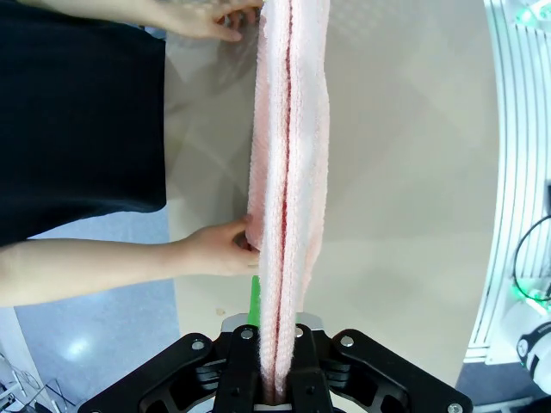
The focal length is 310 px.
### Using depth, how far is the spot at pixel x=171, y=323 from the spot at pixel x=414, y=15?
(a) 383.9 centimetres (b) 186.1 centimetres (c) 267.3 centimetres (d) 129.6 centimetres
b

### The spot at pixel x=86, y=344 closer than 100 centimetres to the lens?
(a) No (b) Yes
a

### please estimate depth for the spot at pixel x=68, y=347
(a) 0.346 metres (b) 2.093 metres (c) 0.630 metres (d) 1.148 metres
b

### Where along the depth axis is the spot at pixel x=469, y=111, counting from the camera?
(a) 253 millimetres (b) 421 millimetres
b

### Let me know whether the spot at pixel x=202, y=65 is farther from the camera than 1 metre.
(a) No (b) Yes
a

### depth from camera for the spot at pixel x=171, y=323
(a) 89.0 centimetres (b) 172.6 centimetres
b

